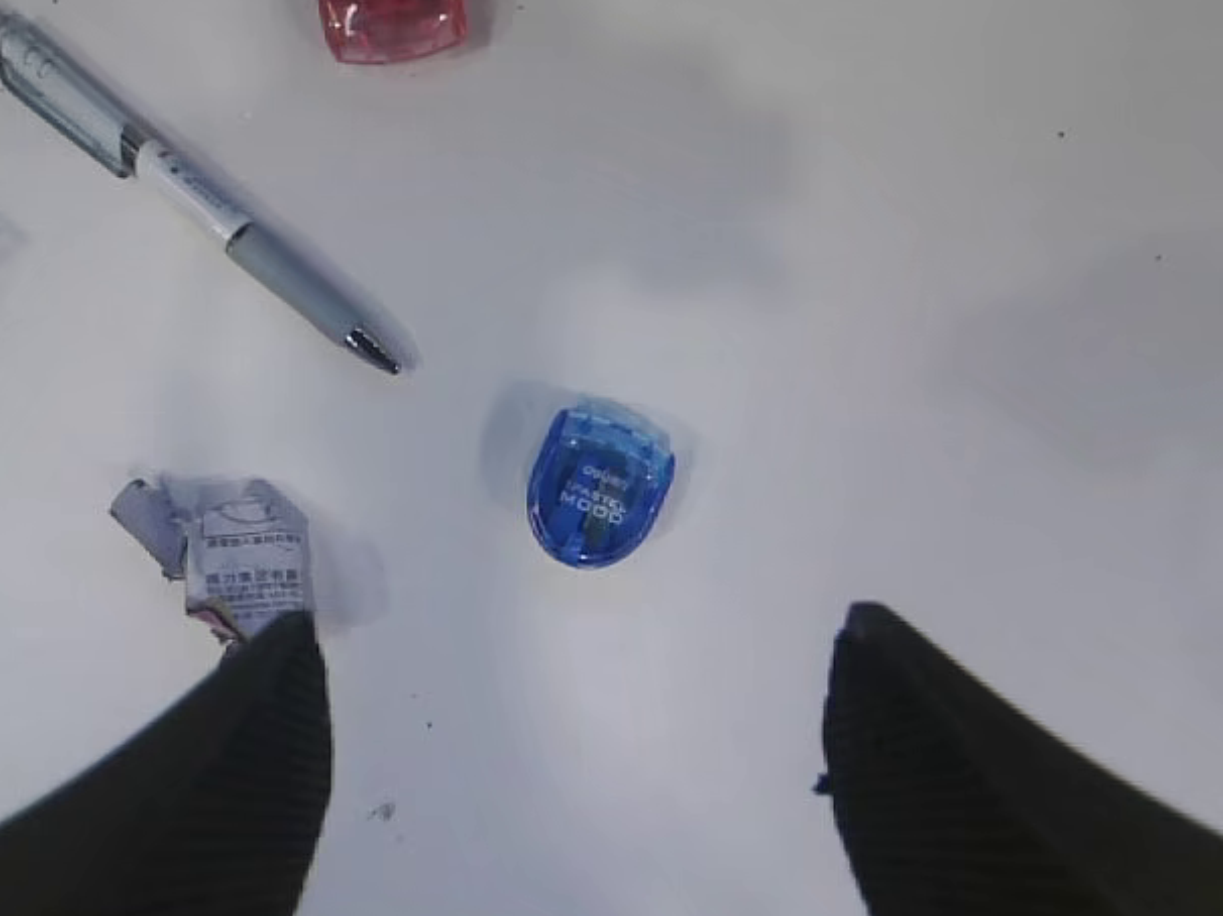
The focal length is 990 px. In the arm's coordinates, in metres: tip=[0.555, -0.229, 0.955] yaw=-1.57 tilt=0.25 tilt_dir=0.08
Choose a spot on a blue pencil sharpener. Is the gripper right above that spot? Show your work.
Blue pencil sharpener: pixel (602, 489)
Going straight down, the gripper lands at: (571, 422)
Error right in the picture ≈ 0.008 m
Error up in the picture ≈ -0.017 m
Picture right, in the arm's axes = (cos(yaw), sin(yaw)) = (cos(-1.57), sin(-1.57)) = (0.001, -1.000)
Picture up, in the arm's axes = (-sin(yaw), cos(yaw)) = (1.000, 0.001)
Move = error right × picture right + error up × picture up = 0.008 × (0.001, -1.000) + (-0.017) × (1.000, 0.001) = (-0.017, -0.008) m
Goal = tip + move = (0.555, -0.229) + (-0.017, -0.008) = (0.538, -0.237) m
Distance to move = √((-0.017)² + (-0.008)²) = 0.019 m
Lined up (within 0.02 m)? 0.019 < 0.02, so yes
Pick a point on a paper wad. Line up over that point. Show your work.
Paper wad: pixel (237, 557)
Going straight down, the gripper lands at: (571, 422)
Error right in the picture ≈ -0.089 m
Error up in the picture ≈ -0.034 m
Picture right, in the arm's axes = (cos(yaw), sin(yaw)) = (cos(-1.57), sin(-1.57)) = (0.001, -1.000)
Picture up, in the arm's axes = (-sin(yaw), cos(yaw)) = (1.000, 0.001)
Move = error right × picture right + error up × picture up = -0.089 × (0.001, -1.000) + (-0.034) × (1.000, 0.001) = (-0.034, 0.089) m
Goal = tip + move = (0.555, -0.229) + (-0.034, 0.089) = (0.521, -0.140) m
Distance to move = √((-0.034)² + 0.089²) = 0.095 m
Lined up to begin with (within 0.02 m)? 0.095 ≥ 0.02, so no
